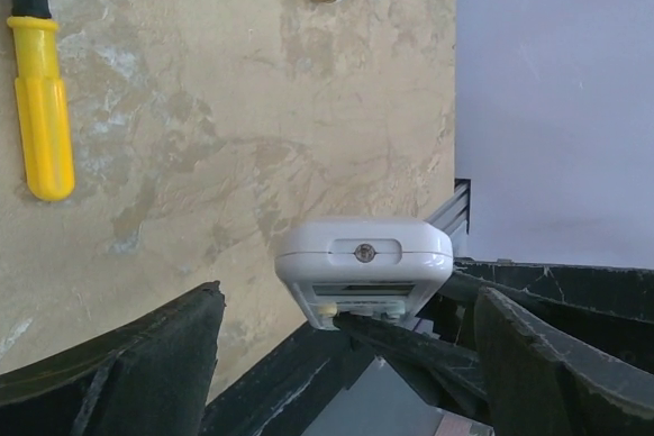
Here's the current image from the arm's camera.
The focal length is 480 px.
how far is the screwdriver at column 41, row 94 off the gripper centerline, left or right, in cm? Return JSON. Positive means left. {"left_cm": 14.1}
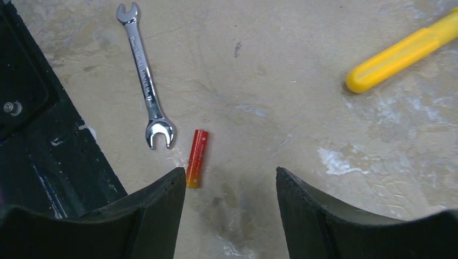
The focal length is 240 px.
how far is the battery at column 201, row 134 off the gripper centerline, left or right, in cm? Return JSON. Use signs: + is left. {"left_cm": 2.2}
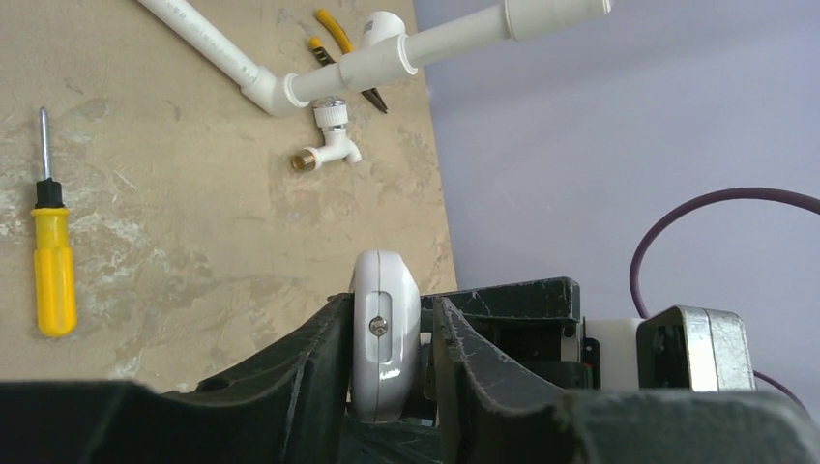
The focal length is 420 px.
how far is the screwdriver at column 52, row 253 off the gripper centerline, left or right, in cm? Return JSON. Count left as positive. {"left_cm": 22.1}
